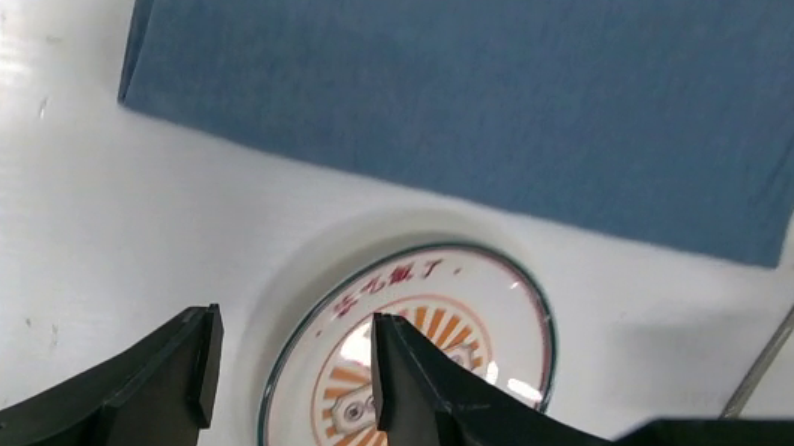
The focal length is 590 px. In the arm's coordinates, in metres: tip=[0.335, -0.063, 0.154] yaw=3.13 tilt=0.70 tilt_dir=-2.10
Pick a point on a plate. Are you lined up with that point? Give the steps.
Plate: at (495, 328)
Spot straight below the gripper: (187, 210)
Error right in the image ≈ 0.190 m
Error up in the image ≈ -0.090 m
Image right, in the arm's axes = (cos(yaw), sin(yaw)) = (cos(3.13), sin(3.13)) = (-1.000, 0.012)
Image up, in the arm's axes = (-sin(yaw), cos(yaw)) = (-0.012, -1.000)
Move = error right × image right + error up × image up = 0.190 × (-1.000, 0.012) + (-0.090) × (-0.012, -1.000) = (-0.189, 0.092) m
New position = tip + move = (0.335, -0.063) + (-0.189, 0.092) = (0.146, 0.029) m
Distance to move = √((-0.189)² + 0.092²) = 0.210 m
Lined up (within 0.02 m)? 0.210 ≥ 0.02, so no
